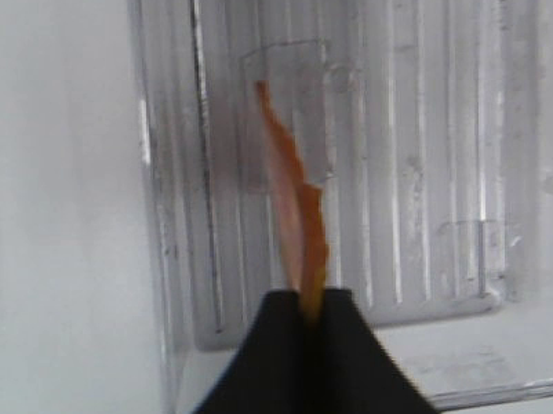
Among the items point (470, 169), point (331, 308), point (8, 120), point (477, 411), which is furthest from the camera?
point (477, 411)

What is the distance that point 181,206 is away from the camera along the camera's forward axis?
0.238 meters

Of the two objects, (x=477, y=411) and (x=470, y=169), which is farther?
(x=477, y=411)

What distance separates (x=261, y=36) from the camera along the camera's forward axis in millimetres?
229

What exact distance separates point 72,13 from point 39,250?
0.262 ft

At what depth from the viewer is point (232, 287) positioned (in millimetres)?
246

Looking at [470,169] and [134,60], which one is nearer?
[134,60]

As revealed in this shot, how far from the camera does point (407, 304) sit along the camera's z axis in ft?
0.841

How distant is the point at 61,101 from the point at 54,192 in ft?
0.100

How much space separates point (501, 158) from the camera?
0.248 meters

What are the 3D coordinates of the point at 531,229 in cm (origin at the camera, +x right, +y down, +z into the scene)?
(9.7, 0.9, 25.7)

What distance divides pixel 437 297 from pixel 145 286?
0.353 feet

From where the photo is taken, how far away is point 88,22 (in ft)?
0.726

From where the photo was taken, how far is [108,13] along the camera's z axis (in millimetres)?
221

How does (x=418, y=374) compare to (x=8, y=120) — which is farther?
(x=418, y=374)

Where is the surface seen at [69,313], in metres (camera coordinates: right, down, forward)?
(-0.071, 0.036, 0.241)

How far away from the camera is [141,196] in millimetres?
235

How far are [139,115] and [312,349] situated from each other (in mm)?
144

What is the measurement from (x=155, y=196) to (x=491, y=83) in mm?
127

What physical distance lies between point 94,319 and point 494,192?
0.151 metres

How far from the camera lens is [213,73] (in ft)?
0.754

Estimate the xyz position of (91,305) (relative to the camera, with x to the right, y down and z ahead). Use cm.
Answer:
(-6.4, 3.4, 24.1)

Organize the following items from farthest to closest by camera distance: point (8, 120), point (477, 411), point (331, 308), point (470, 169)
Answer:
point (477, 411) > point (470, 169) > point (8, 120) > point (331, 308)
